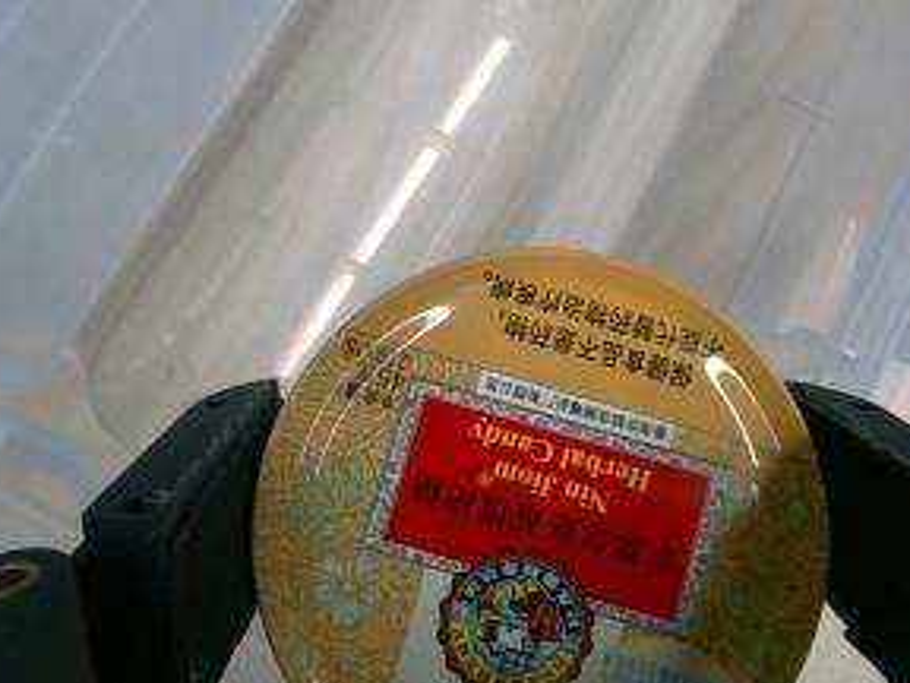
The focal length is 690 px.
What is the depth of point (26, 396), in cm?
22.0
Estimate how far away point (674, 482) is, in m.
0.08
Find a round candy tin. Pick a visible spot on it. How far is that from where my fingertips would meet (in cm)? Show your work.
Where the fingertips would meet: pixel (526, 425), depth: about 11.4 cm
Round candy tin: pixel (538, 520), depth: about 8.0 cm
Ahead = object depth - fingertip depth = 8.0 - 11.4 = -3.4 cm
Right of the fingertips: about -0.1 cm
Down from the fingertips: about 0.9 cm
Straight-line distance = sqrt(ahead^2 + right^2 + down^2) = sqrt((-3.4)^2 + (-0.1)^2 + 0.9^2) = 3.5 cm
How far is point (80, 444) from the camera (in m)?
0.22
